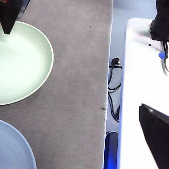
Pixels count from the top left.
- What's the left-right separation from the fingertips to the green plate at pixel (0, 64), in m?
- Left by 0.132m.
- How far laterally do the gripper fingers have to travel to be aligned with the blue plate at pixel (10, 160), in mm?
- Left by 87mm.
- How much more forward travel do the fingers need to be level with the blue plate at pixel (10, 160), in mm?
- Around 165mm.
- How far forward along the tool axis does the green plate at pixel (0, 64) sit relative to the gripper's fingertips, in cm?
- Around 31.2cm.
